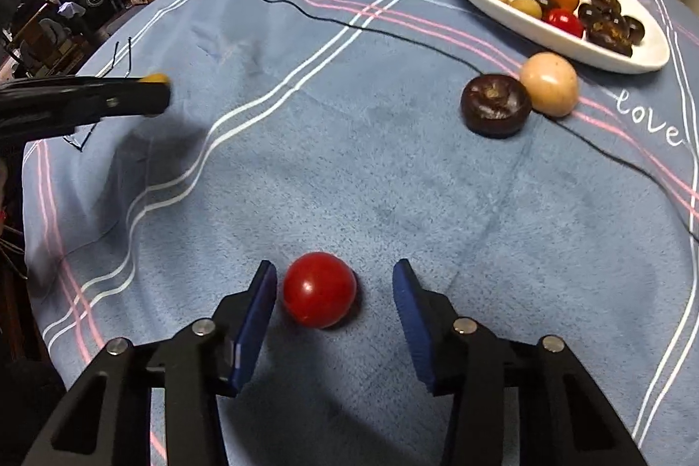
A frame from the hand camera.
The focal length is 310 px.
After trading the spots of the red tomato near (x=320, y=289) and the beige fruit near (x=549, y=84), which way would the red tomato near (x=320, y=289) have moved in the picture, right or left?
right

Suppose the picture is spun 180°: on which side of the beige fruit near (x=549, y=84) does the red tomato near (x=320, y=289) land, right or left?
right

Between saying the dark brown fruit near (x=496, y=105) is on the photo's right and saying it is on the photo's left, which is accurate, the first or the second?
the first

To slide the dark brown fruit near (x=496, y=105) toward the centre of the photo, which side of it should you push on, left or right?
right

